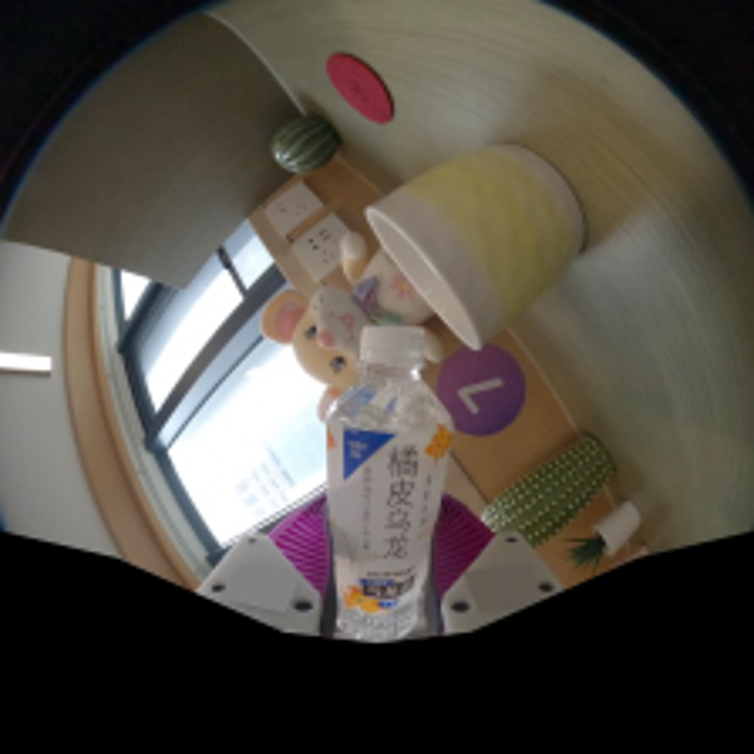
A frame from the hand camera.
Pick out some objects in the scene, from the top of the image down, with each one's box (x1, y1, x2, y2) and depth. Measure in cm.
1. dark green striped ball: [273, 114, 340, 175], 29.7 cm
2. yellow white cup: [367, 145, 586, 350], 9.8 cm
3. white power outlet: [263, 182, 323, 236], 42.4 cm
4. white power outlet: [293, 212, 347, 283], 41.1 cm
5. plush mouse toy: [313, 232, 444, 364], 30.0 cm
6. plush mouse toy: [263, 289, 357, 417], 35.0 cm
7. purple round coaster: [438, 347, 525, 434], 36.2 cm
8. green cactus: [481, 434, 616, 545], 26.5 cm

